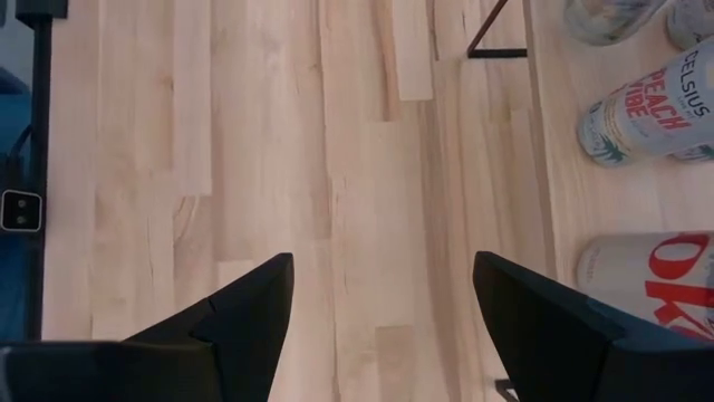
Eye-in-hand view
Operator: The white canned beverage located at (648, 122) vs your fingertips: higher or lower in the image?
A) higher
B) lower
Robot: A
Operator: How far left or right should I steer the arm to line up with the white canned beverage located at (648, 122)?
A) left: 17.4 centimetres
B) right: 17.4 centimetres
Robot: B
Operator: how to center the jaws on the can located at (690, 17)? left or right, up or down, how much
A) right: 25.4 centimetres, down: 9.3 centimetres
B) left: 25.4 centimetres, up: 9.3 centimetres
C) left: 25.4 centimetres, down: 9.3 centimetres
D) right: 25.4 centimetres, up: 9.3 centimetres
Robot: D
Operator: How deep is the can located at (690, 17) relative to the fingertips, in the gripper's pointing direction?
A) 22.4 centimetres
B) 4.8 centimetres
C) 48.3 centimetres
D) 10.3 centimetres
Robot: A
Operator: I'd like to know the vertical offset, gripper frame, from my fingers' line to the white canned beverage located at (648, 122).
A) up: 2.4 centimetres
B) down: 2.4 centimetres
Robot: A
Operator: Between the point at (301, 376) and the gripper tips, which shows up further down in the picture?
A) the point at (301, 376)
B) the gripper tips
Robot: A
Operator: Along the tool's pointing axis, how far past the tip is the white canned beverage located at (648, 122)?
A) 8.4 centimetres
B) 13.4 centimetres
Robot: B
